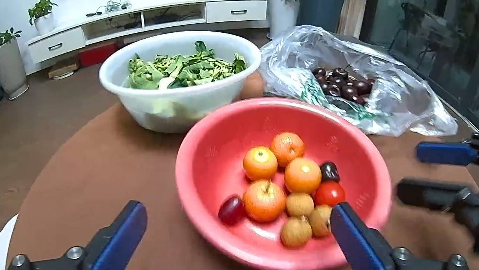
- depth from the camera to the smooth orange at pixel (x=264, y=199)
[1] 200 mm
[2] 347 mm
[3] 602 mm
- [1]
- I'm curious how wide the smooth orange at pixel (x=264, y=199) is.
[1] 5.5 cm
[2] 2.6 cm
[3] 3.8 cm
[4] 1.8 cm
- [3]
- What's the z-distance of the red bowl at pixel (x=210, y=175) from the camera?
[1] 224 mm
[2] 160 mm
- [1]
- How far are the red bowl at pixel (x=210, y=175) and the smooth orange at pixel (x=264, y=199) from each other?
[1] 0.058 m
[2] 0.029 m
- [1]
